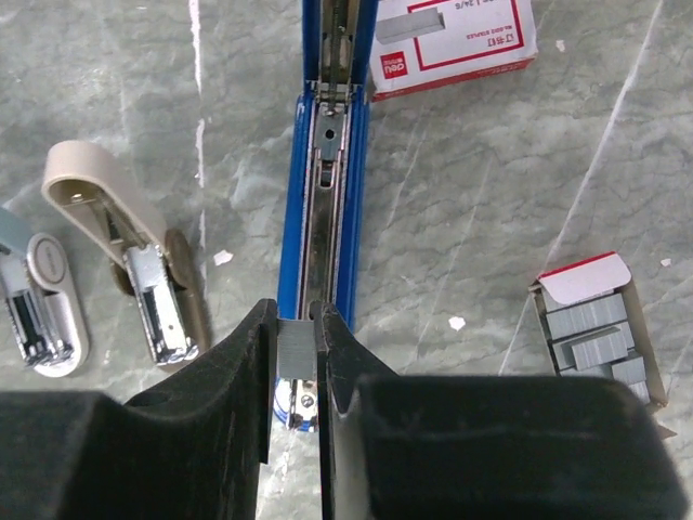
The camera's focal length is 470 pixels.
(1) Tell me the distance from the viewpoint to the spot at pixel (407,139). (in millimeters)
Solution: 213 mm
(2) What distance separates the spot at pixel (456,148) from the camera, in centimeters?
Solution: 21.4 cm
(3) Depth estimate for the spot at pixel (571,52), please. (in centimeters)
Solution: 21.2 cm
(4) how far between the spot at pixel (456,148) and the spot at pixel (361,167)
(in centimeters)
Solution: 4.6 cm
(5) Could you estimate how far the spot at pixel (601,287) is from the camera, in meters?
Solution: 0.201 m
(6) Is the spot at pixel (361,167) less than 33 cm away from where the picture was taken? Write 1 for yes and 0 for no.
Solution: 1
